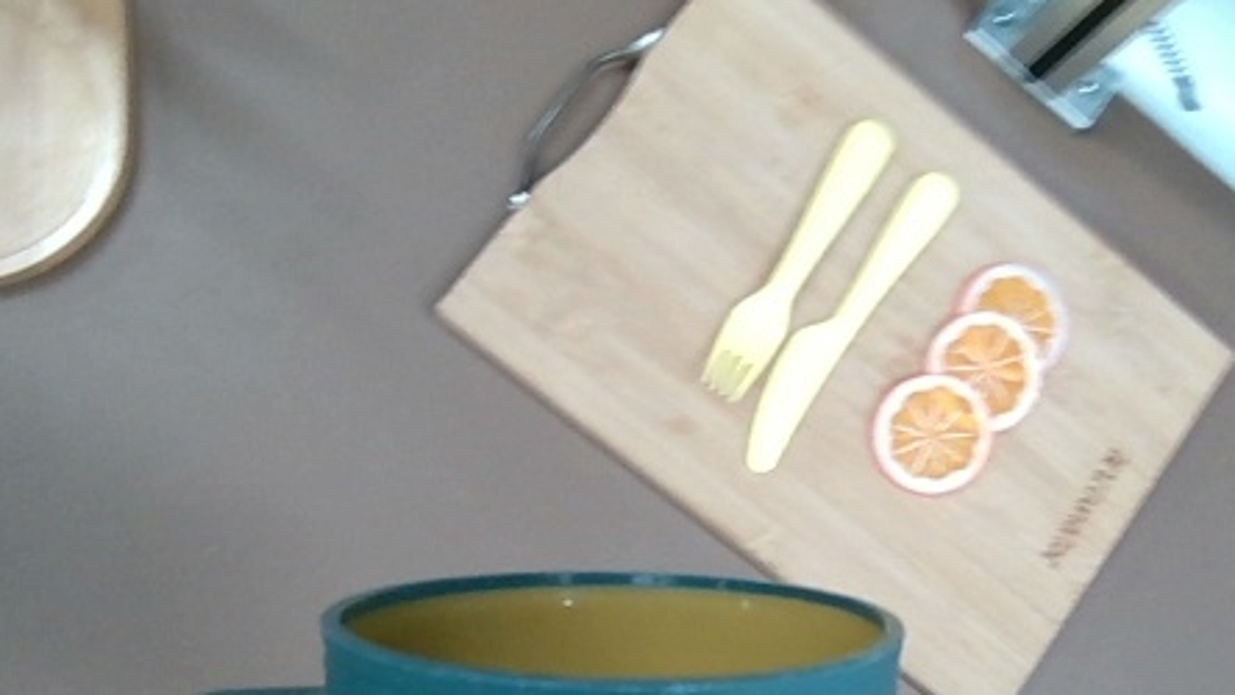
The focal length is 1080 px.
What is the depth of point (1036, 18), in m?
0.522
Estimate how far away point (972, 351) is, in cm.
52.0
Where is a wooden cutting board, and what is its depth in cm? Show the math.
Location: (602, 287)
Edge pixels: (595, 130), (1109, 552)
Size in pixels = sqrt((1109 - 595)^2 + (552 - 130)^2) = 665 px
Physical size: about 32.2 cm
Depth = focal length * physical size / size in pixels = 1080 * 32.2 / 665 = 52.3 cm
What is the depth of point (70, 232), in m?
0.465
